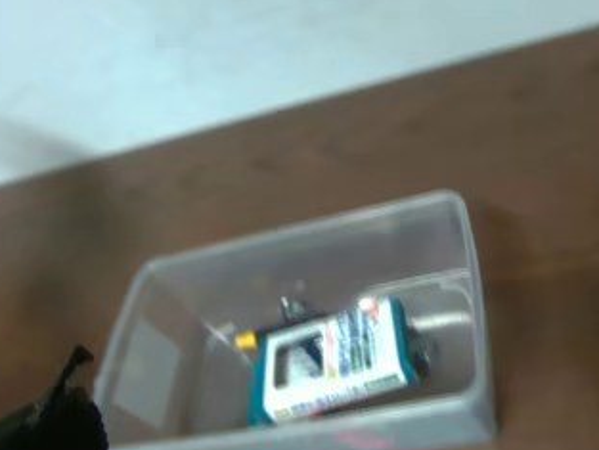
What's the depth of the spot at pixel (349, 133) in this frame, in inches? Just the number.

30.2

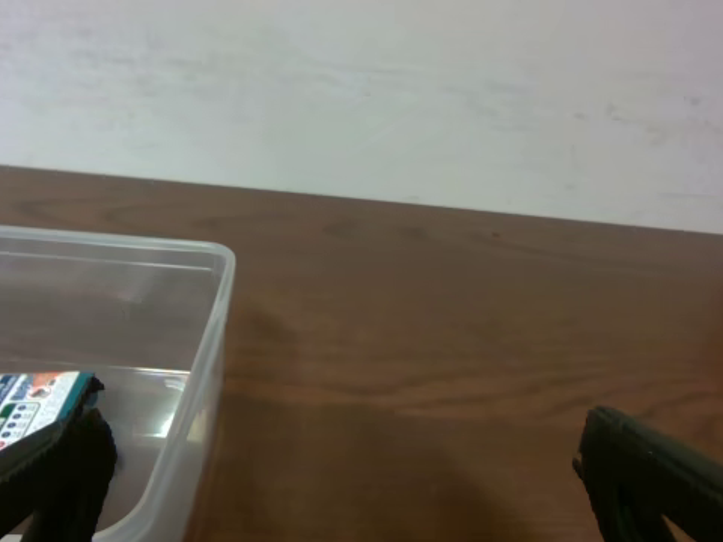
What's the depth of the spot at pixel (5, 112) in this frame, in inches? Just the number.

21.6

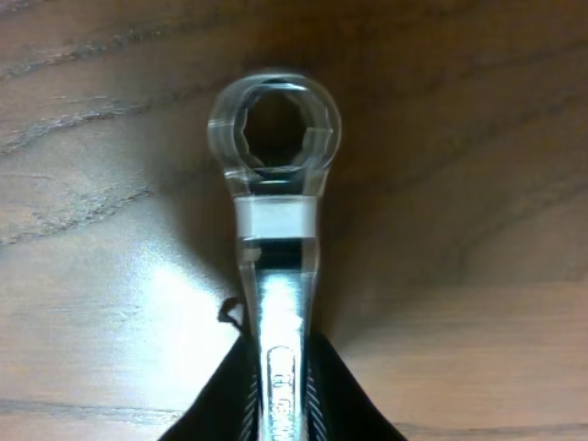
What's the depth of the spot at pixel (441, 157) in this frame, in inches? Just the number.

3.0

